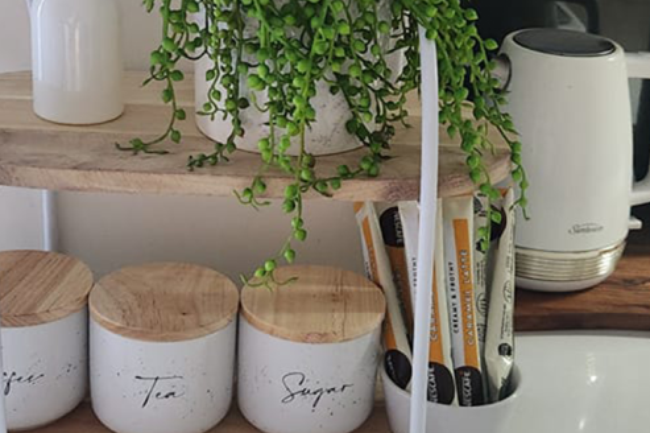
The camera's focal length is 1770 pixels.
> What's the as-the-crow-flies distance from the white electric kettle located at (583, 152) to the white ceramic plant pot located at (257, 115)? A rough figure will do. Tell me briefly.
About 0.4 m.
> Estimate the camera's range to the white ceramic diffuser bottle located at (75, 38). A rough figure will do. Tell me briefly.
About 1.3 m.
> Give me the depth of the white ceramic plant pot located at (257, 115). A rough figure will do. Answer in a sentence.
It's 1.2 m away.
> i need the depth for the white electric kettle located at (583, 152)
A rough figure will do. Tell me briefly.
Looks like 1.5 m.
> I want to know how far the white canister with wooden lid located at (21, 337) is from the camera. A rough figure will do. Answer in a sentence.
The depth is 1.3 m.
